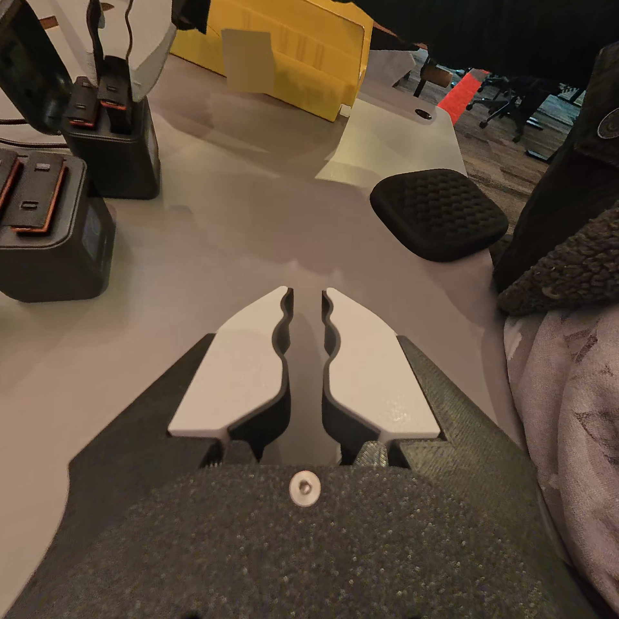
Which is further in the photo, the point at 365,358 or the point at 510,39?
the point at 510,39

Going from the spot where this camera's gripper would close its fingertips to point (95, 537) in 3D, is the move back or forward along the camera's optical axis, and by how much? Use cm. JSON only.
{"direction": "back", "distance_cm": 9.8}

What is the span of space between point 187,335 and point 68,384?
2.48 inches

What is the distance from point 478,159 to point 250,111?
2.670 metres

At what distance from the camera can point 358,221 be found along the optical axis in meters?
0.279

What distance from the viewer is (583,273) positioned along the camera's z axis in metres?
0.179

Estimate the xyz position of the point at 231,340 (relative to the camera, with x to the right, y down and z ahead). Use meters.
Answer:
(-0.027, 0.011, 0.091)

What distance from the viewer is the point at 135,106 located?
0.643ft

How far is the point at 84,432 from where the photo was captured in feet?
0.432

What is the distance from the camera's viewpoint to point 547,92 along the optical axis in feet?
8.931

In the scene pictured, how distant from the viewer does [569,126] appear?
348.2cm

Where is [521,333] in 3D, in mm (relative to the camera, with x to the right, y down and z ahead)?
(193, 22, 236)

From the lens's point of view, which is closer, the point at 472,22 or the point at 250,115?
the point at 472,22

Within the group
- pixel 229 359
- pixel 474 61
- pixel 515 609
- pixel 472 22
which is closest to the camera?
pixel 515 609

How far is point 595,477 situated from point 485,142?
3.295 metres

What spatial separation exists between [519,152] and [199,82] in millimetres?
3497

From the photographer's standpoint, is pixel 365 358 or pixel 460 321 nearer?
pixel 365 358

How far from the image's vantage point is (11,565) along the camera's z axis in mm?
105

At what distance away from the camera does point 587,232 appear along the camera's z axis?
175 mm

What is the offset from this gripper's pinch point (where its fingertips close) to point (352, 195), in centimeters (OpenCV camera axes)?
(5.1, -12.3, 15.8)

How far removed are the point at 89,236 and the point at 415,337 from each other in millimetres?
238

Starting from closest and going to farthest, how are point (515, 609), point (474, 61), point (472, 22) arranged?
point (515, 609)
point (472, 22)
point (474, 61)

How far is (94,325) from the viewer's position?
0.159 m

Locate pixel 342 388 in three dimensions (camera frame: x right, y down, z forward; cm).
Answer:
(0.9, 2.3, 7.4)

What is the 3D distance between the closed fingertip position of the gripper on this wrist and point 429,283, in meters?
0.167

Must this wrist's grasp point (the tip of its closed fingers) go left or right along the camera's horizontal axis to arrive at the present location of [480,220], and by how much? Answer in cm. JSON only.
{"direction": "right", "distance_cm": 20.2}

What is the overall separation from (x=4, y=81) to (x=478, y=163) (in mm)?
2835
